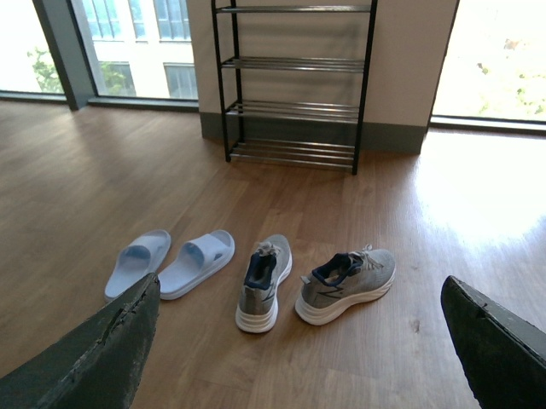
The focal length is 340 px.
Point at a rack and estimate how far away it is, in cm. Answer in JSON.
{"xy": [333, 155], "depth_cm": 139.9}
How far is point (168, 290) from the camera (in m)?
0.753
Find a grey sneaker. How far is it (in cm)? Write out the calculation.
Position in the image: (355, 277)
Opposite edges: (295, 306), (393, 258)
Apparent size = sqrt((393 - 295)^2 + (306 - 258)^2) = 109 px
Actual size: about 24.7 cm
Distance = focal length * actual size / apparent size = 340 * 24.7 / 109 = 77.0 cm
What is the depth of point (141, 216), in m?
1.033
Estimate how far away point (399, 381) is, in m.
0.592
